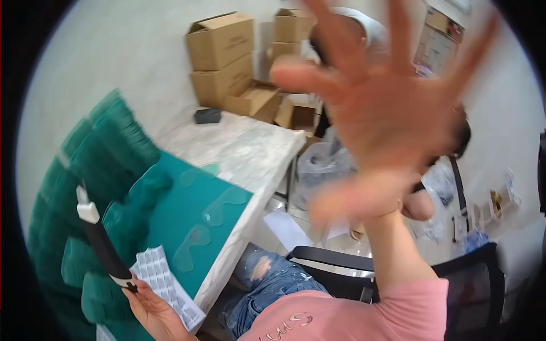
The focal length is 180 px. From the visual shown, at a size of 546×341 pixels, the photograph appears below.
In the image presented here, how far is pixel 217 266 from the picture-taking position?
0.39 metres

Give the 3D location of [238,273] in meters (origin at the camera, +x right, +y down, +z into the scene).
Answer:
(-0.152, 0.335, 0.498)

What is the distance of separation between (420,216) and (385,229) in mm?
1002

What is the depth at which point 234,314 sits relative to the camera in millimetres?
425

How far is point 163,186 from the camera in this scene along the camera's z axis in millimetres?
507

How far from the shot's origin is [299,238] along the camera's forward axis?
1193 mm

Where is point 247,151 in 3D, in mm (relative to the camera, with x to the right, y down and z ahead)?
(-134, -78, 632)

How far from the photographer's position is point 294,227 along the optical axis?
128.7 centimetres

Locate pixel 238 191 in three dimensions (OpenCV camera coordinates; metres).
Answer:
(-0.149, 0.061, 0.561)

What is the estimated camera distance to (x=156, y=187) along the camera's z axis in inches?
19.40

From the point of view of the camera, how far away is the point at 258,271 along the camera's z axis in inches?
19.03

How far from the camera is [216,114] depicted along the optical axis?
0.72 metres

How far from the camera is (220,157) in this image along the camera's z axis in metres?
0.61
